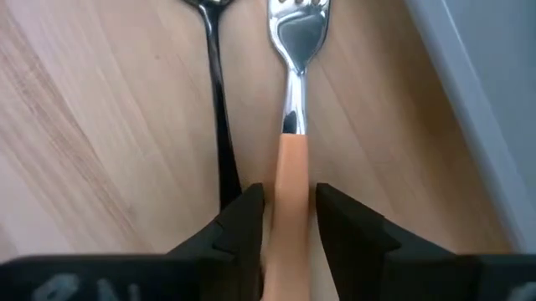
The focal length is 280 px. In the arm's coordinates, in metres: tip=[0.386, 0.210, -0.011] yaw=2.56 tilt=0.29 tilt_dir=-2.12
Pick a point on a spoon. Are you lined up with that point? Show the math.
Spoon: at (216, 100)
Spot straight below the gripper: (293, 195)
Offset right in the image ≈ -0.028 m
Offset up in the image ≈ 0.037 m
Image right, in the arm's axes = (cos(yaw), sin(yaw)) = (cos(2.56), sin(2.56)) = (-0.836, 0.549)
Image up, in the arm's axes = (-sin(yaw), cos(yaw)) = (-0.549, -0.836)
Move = offset right × image right + offset up × image up = -0.028 × (-0.836, 0.549) + 0.037 × (-0.549, -0.836) = (0.003, -0.046) m
Target = tip + move = (0.386, 0.210) + (0.003, -0.046) = (0.389, 0.164) m
Length of the move = √(0.003² + (-0.046)²) = 0.046 m
Lined up (within 0.02 m)? 0.046 ≥ 0.02, so no
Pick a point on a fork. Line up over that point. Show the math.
Fork: at (293, 125)
Spot straight below the gripper: (293, 195)
Offset right in the image ≈ -0.001 m
Offset up in the image ≈ 0.028 m
Image right, in the arm's axes = (cos(yaw), sin(yaw)) = (cos(2.56), sin(2.56)) = (-0.836, 0.549)
Image up, in the arm's axes = (-sin(yaw), cos(yaw)) = (-0.549, -0.836)
Move = offset right × image right + offset up × image up = -0.001 × (-0.836, 0.549) + 0.028 × (-0.549, -0.836) = (-0.015, -0.024) m
Target = tip + move = (0.386, 0.210) + (-0.015, -0.024) = (0.371, 0.186) m
Length of the move = √((-0.015)² + (-0.024)²) = 0.028 m
Lined up already (within 0.02 m)? 0.028 ≥ 0.02, so no
